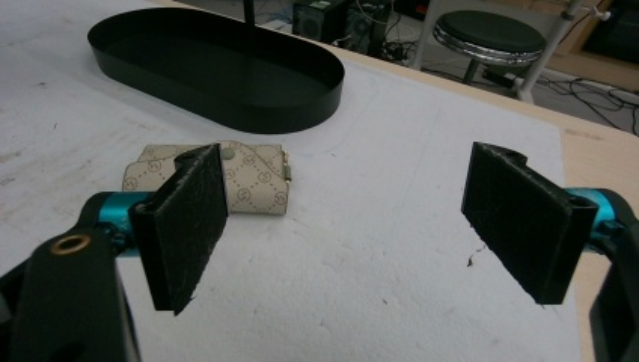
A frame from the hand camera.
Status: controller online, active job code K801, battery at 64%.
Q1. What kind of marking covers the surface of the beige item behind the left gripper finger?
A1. a repeating brown monogram pattern

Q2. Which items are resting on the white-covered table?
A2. a black tray and a patterned wallet

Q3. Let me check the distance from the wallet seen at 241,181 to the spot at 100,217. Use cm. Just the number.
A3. 14.0

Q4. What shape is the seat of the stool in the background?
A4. round

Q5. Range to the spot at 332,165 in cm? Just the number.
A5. 28.1

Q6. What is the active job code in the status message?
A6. K801

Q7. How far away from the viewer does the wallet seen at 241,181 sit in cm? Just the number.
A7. 21.9

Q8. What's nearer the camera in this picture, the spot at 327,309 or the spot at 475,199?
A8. spot at 475,199

